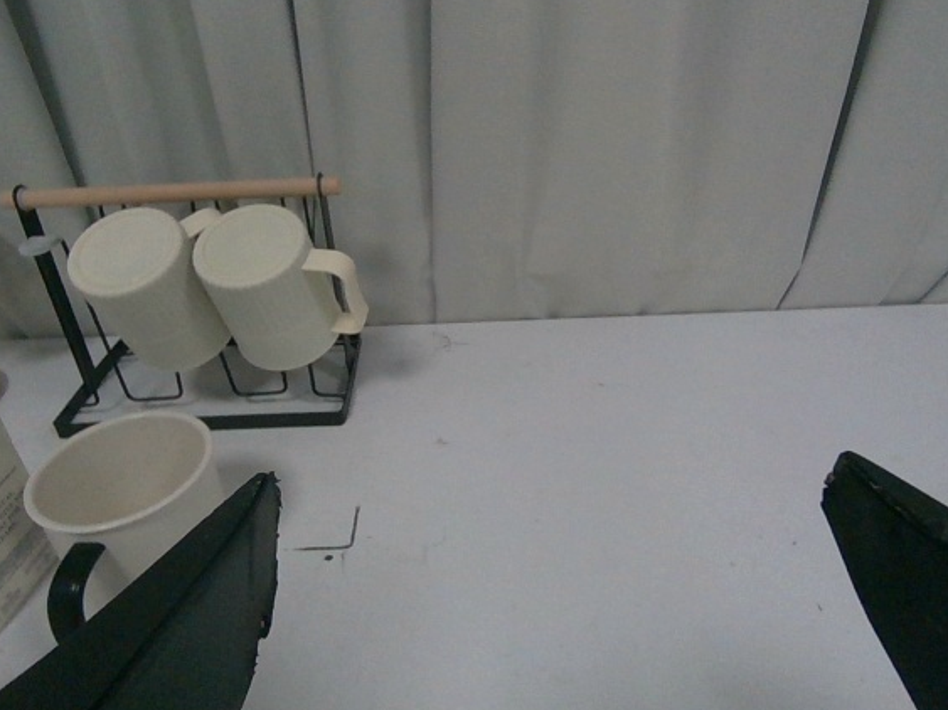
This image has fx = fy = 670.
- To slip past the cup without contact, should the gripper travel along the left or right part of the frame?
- Right
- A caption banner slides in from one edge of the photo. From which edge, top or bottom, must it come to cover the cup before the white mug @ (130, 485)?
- Top
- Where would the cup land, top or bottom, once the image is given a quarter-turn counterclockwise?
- Bottom
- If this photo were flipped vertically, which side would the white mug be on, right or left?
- Left
